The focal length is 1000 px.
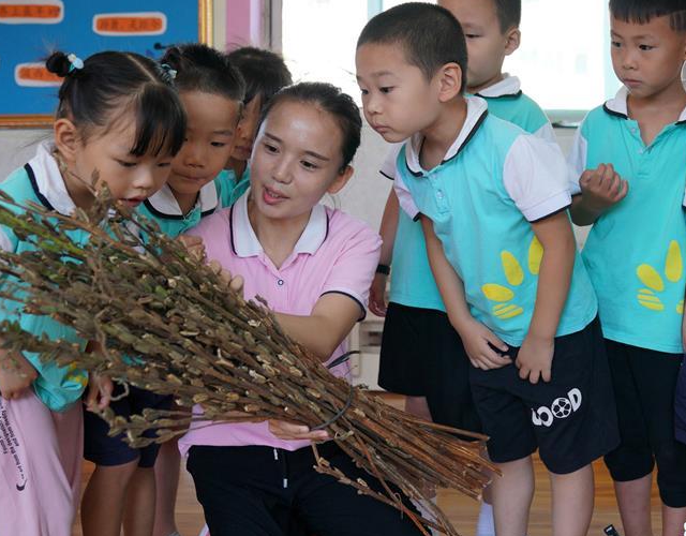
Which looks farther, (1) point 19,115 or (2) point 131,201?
(1) point 19,115

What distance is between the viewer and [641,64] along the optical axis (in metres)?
1.88

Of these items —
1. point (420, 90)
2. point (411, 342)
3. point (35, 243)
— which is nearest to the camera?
point (35, 243)

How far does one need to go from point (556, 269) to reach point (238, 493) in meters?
0.69

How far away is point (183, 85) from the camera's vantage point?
192 centimetres

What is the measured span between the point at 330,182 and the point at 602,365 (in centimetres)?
63

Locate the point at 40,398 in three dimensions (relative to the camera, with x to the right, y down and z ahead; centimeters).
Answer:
(-51, 22, 170)

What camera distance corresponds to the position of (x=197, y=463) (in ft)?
6.14

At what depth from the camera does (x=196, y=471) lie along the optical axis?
6.11ft

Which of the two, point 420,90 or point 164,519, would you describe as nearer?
point 420,90

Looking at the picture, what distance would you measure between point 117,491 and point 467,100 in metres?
0.97

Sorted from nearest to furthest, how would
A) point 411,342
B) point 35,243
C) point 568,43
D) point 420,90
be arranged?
point 35,243 < point 420,90 < point 411,342 < point 568,43

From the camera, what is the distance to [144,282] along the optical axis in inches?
56.9

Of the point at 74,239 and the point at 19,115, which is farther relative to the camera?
the point at 19,115

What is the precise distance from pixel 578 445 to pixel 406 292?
18.7 inches

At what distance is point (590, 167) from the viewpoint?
2024 mm

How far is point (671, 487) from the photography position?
1927 millimetres

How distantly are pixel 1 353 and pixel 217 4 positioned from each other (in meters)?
3.03

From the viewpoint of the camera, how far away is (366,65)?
5.83ft

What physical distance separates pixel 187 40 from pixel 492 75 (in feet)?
8.38

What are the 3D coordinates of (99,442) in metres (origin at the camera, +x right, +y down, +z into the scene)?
(-0.45, 0.32, 1.87)

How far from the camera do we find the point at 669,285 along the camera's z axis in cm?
189

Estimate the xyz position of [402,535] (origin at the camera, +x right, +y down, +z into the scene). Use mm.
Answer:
(104, 465, 1761)
